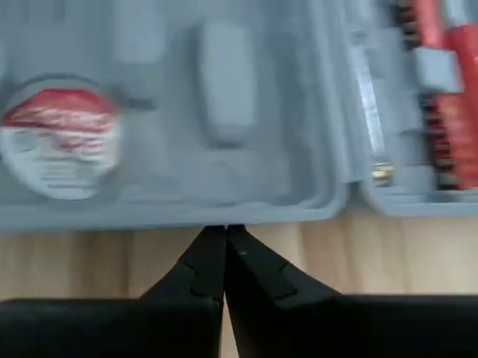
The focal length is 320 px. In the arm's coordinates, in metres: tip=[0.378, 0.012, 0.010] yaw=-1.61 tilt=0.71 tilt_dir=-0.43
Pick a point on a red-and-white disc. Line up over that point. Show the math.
Red-and-white disc: at (60, 136)
Where the gripper would land: (226, 238)
Offset right in the picture ~ -0.055 m
Offset up in the picture ~ 0.026 m
Picture right, in the arm's axes = (cos(yaw), sin(yaw)) = (cos(-1.61), sin(-1.61)) = (-0.039, -0.999)
Picture up, in the arm's axes = (-sin(yaw), cos(yaw)) = (0.999, -0.039)
Move = offset right * picture right + offset up * picture up = -0.055 * (-0.039, -0.999) + 0.026 * (0.999, -0.039) = (0.028, 0.054) m
Goal = tip + move = (0.378, 0.012) + (0.028, 0.054) = (0.406, 0.066) m
Length of the move = sqrt(0.028**2 + 0.054**2) = 0.061 m
Lined up before the move (within 0.02 m)? 0.061 >= 0.02, so no
